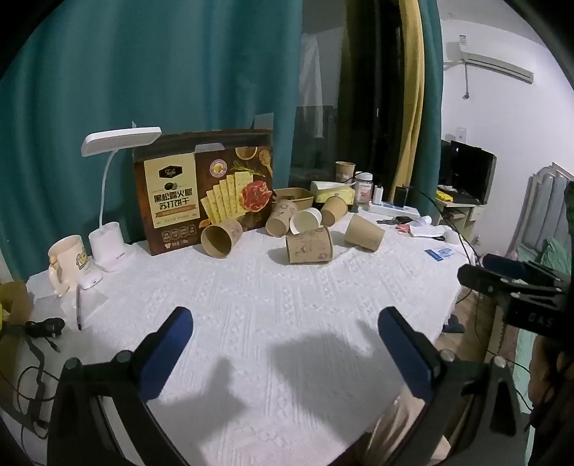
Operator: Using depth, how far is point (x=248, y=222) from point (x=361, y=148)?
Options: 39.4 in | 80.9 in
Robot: 39.4 in
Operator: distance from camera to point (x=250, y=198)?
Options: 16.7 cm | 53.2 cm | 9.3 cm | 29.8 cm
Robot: 53.2 cm
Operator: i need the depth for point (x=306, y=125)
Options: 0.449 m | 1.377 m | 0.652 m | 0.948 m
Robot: 1.377 m
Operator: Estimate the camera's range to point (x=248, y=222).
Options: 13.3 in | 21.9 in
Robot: 21.9 in
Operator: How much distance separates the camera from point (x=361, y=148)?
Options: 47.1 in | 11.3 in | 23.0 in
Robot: 47.1 in
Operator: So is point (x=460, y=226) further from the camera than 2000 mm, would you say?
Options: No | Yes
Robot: No
